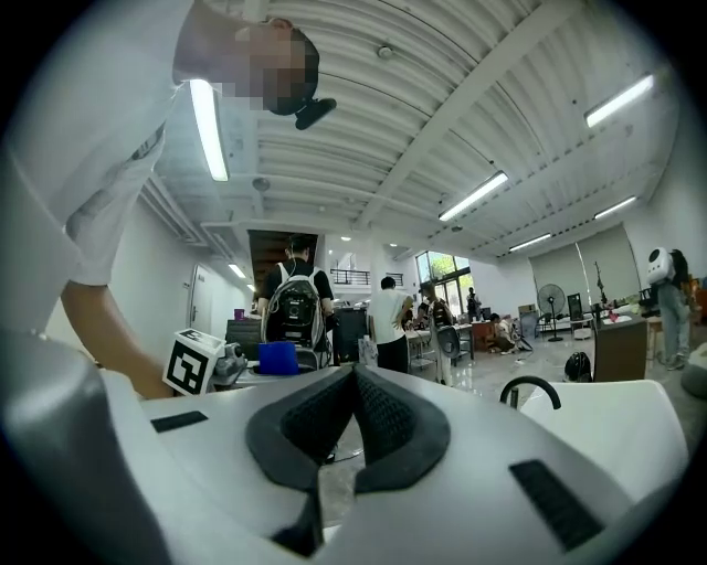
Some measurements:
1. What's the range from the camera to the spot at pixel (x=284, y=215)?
2.48 m.
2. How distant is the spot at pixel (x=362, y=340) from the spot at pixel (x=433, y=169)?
2.58 m.
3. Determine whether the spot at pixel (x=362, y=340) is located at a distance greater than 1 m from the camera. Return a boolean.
True
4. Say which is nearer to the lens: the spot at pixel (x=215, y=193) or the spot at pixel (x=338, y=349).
The spot at pixel (x=215, y=193).
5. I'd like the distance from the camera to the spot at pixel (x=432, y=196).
2.37 m.
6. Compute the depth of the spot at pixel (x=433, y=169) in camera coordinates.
1.83 m.
